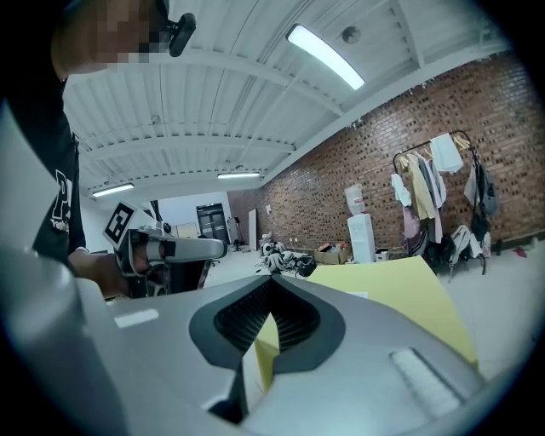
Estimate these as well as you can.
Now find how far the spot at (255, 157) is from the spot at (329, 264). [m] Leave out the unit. 3.19
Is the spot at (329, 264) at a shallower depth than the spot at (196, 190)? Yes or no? Yes.
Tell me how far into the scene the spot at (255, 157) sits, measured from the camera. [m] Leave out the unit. 3.42
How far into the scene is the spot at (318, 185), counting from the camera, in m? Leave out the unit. 2.73
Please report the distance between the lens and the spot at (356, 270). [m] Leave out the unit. 0.58
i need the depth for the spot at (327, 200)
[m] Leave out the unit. 2.60
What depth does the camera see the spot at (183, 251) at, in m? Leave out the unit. 0.12
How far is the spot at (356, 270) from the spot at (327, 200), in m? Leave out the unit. 2.23
